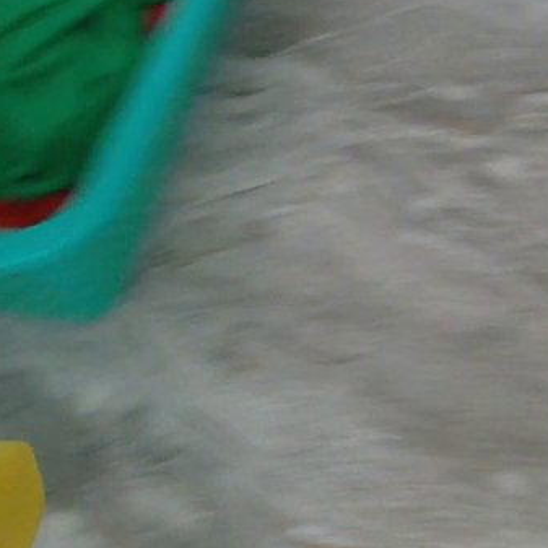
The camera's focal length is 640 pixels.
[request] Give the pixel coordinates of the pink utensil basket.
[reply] No pink utensil basket in this image.
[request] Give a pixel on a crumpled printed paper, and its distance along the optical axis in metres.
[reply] No crumpled printed paper in this image.
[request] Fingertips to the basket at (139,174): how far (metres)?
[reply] 0.163 metres.
